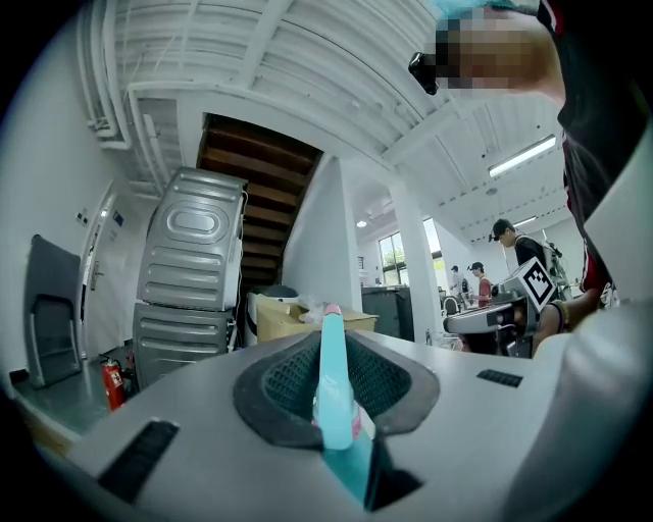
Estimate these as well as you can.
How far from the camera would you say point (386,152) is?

approximately 1.62 metres

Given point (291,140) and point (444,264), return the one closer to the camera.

point (291,140)

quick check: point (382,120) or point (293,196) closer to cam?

point (382,120)

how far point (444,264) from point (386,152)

approximately 4.67 metres

